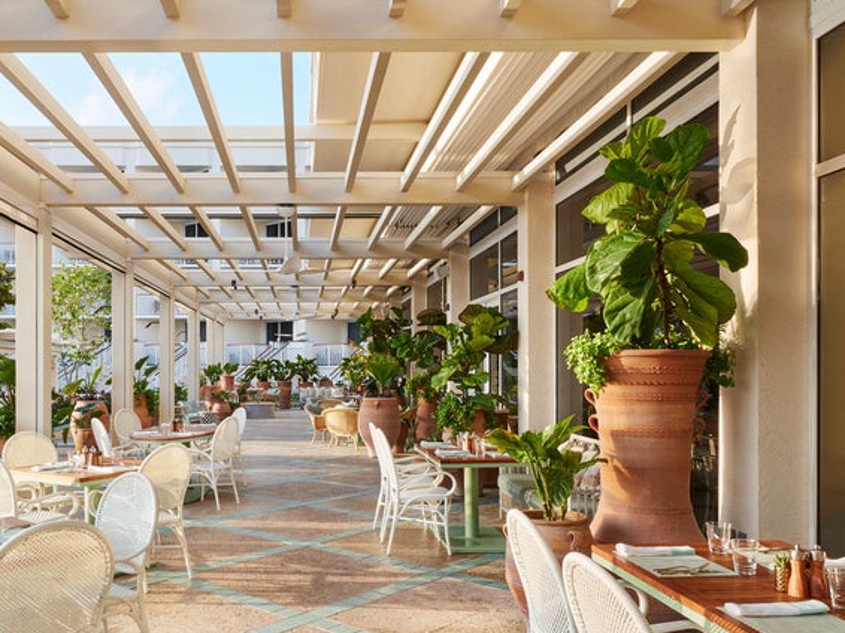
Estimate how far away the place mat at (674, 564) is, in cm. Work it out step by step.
Opposite edges: (627, 560), (734, 573)
Real span ≈ 38.8 cm
Span in pixels = √((734 - 627)² + (573 - 560)²) = 108 px
Focal length ≈ 820 px
Depth = focal length · real span / span in pixels = 820 · 38.8 / 108 = 294.6 cm
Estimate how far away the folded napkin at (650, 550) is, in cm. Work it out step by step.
Opposite edges: (614, 550), (695, 553)
Real span ≈ 31.3 cm
Span in pixels = √((695 - 614)² + (553 - 550)²) = 81 px
Depth = focal length · real span / span in pixels = 820 · 31.3 / 81 = 316.9 cm
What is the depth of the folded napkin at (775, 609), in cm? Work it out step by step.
Opposite edges: (723, 611), (829, 607)
Real span ≈ 31.0 cm
Span in pixels = √((829 - 723)² + (611 - 607)²) = 106 px
Depth = focal length · real span / span in pixels = 820 · 31.0 / 106 = 239.8 cm
